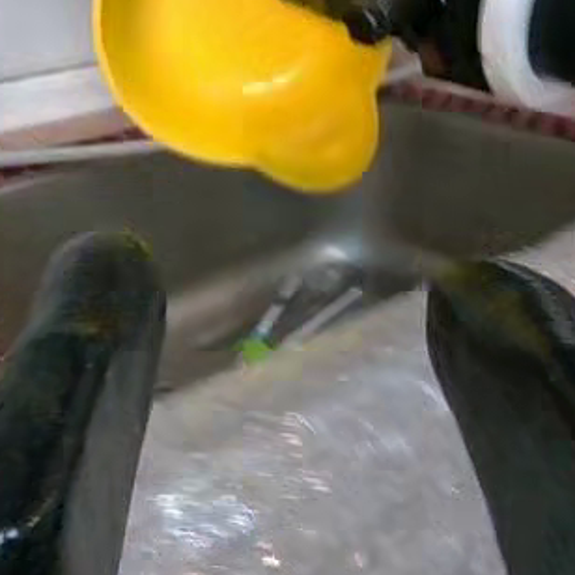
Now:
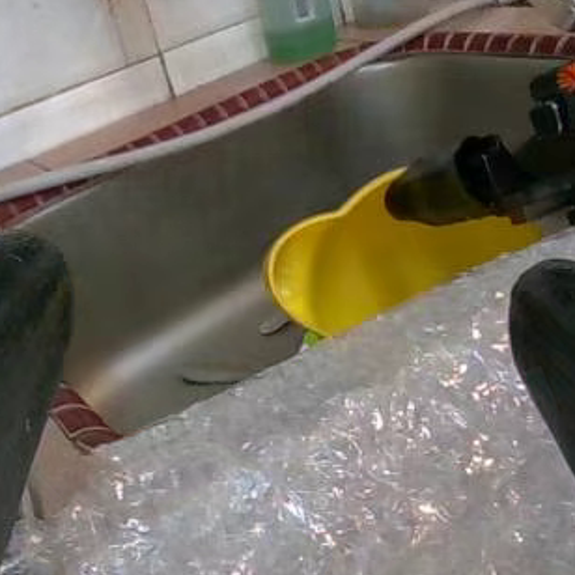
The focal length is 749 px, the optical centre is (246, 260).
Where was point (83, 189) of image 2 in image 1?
[45, 174]
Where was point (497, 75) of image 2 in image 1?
[460, 135]
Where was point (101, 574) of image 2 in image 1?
hidden
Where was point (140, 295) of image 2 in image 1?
hidden
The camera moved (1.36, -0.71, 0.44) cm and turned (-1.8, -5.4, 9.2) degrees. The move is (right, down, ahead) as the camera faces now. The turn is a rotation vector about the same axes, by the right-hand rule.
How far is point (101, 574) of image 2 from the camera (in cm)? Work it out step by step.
Same point in image 1: hidden, so can't triangulate
Depth ≈ 14.5 cm
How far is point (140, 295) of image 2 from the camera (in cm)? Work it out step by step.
Same point in image 1: hidden, so can't triangulate
Depth ≈ 54.3 cm
